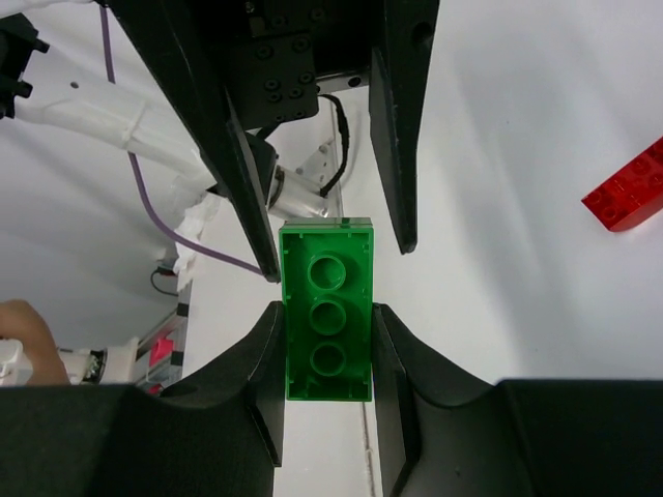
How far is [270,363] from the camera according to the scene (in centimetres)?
8.9

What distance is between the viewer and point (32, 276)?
1336mm

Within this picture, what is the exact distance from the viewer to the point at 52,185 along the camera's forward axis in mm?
1019

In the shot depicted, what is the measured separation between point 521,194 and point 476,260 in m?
0.068

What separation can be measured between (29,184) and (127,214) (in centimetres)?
23.5

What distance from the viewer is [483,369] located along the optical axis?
1.079ft

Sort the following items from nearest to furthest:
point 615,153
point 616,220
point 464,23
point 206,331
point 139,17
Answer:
point 139,17 → point 616,220 → point 615,153 → point 464,23 → point 206,331

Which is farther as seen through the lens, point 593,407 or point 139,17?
point 139,17

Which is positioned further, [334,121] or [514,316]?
[334,121]

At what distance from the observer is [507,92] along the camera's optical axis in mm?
387

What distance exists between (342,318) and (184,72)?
9.6 cm

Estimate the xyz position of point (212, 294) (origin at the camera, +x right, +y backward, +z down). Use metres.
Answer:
(-0.250, -0.808, 0.081)

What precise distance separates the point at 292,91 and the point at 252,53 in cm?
2.7

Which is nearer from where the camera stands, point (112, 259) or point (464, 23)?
point (464, 23)

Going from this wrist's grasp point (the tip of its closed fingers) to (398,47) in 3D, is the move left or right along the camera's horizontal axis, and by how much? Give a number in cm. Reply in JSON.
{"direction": "right", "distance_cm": 2.3}

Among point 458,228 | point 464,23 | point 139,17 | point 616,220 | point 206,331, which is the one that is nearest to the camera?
point 139,17

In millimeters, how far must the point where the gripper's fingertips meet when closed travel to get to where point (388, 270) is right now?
303

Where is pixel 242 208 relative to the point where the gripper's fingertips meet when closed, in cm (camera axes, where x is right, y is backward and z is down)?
(-3.3, -0.4, -3.8)

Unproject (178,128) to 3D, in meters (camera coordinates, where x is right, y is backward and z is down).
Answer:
(-0.175, -0.443, -0.136)

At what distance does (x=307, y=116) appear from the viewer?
0.652ft

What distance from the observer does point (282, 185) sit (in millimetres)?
527

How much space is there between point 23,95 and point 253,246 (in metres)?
0.352

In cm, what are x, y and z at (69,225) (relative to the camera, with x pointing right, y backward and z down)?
(-77.4, -116.0, -8.2)

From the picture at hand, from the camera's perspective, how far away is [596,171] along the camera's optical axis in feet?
0.991

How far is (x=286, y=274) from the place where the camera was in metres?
0.140

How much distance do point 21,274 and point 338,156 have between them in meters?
1.284

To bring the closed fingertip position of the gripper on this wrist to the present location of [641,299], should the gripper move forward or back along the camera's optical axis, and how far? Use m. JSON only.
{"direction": "forward", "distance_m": 0.109}
